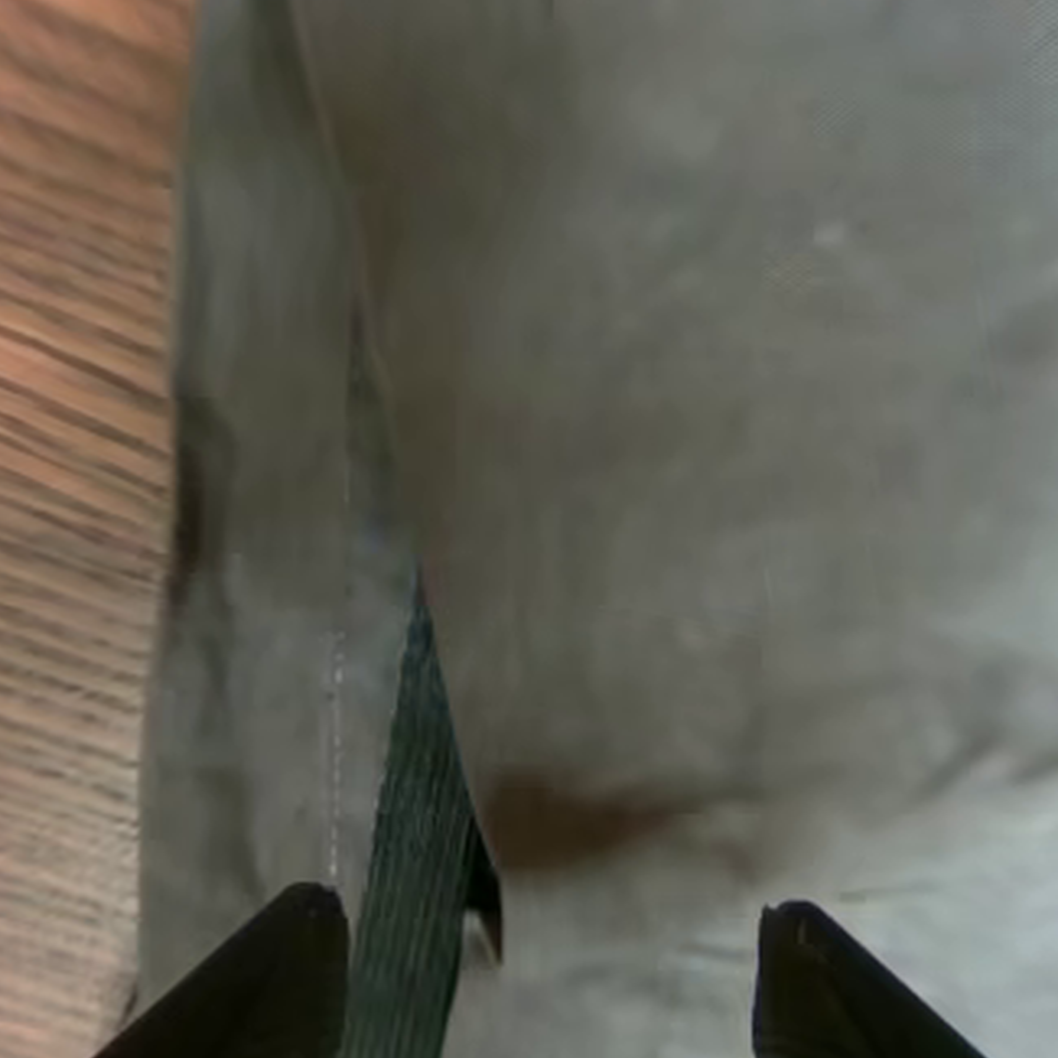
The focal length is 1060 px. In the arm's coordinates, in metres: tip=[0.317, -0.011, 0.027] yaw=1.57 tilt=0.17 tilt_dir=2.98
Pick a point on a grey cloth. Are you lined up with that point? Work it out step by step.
Grey cloth: pixel (978, 333)
Going straight down, the gripper lands at: (543, 769)
Offset right in the picture ≈ 0.047 m
Offset up in the picture ≈ 0.052 m
Picture right, in the arm's axes = (cos(yaw), sin(yaw)) = (cos(1.57), sin(1.57)) = (0.001, 1.000)
Picture up, in the arm's axes = (-sin(yaw), cos(yaw)) = (-1.000, 0.001)
Move = offset right × picture right + offset up × picture up = 0.047 × (0.001, 1.000) + 0.052 × (-1.000, 0.001) = (-0.052, 0.047) m
Target = tip + move = (0.317, -0.011) + (-0.052, 0.047) = (0.265, 0.036) m
Distance to move = √((-0.052)² + 0.047²) = 0.070 m
Lined up (within 0.02 m)? 0.070 ≥ 0.02, so no
